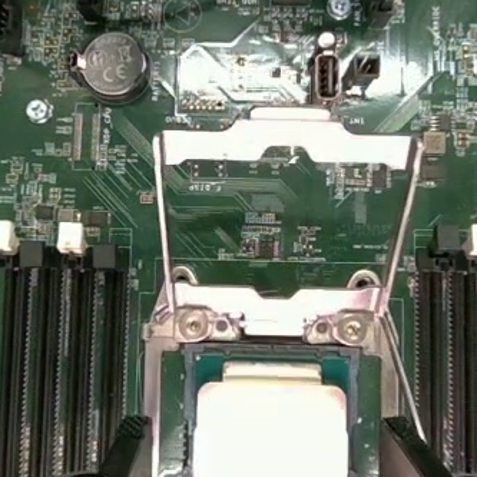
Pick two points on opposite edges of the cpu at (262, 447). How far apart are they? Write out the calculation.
Physical size ≈ 4.4 cm
Endpoints: (194, 447), (347, 447)
Size in pixels = 347 - 194 = 153 px
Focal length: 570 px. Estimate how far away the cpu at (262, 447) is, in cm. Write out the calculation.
Depth = focal length · physical size / size in pixels = 570 · 4.4 / 153 = 16.4 cm
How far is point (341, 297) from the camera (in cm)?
17.0
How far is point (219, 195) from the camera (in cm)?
17.6
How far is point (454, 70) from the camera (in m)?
0.18
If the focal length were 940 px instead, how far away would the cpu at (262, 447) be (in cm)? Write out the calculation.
Depth = focal length · physical size / size in pixels = 940 · 4.4 / 153 = 27.0 cm
